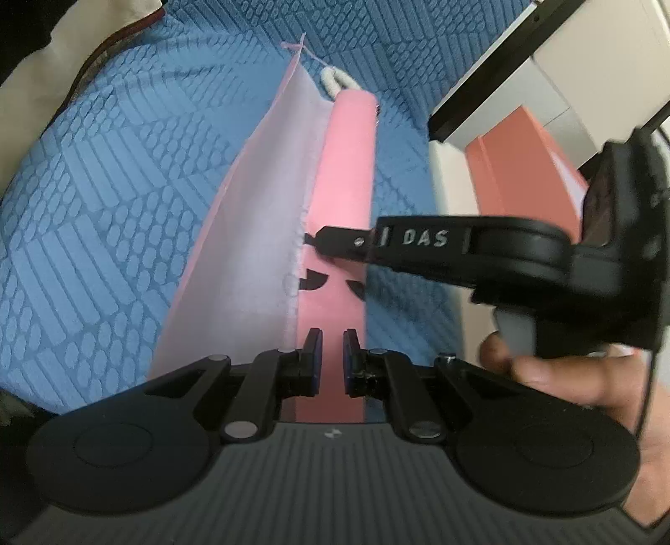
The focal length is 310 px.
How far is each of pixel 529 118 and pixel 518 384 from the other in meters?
0.421

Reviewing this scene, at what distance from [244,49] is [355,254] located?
0.283m

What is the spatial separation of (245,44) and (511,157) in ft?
1.214

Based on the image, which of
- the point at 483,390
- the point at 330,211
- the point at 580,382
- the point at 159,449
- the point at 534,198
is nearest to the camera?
the point at 159,449

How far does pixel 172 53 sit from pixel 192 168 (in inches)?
6.11

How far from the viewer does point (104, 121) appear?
17.5cm

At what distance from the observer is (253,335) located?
0.169 metres

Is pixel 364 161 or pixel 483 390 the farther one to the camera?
pixel 364 161

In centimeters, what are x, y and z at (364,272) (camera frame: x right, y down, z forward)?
(2.1, 0.4, 21.0)

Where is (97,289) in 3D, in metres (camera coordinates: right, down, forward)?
(-0.134, 0.013, 0.142)

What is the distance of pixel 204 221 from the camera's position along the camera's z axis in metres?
0.193

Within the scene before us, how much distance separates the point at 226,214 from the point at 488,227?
142 mm

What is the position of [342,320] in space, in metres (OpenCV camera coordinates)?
(0.006, 0.032, 0.187)

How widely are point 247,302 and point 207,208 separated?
0.072 m

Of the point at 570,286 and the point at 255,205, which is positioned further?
the point at 255,205

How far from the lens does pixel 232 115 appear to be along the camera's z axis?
23.8 centimetres

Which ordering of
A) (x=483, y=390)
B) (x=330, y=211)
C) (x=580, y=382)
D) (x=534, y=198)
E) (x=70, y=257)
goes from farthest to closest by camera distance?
(x=534, y=198)
(x=330, y=211)
(x=70, y=257)
(x=580, y=382)
(x=483, y=390)

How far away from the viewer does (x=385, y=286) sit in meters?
0.247

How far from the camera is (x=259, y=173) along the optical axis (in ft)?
0.674

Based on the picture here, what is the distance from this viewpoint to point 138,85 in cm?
19.9

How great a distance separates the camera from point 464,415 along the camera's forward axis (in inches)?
2.65

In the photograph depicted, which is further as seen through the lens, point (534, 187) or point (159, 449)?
point (534, 187)

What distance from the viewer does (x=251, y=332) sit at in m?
0.169
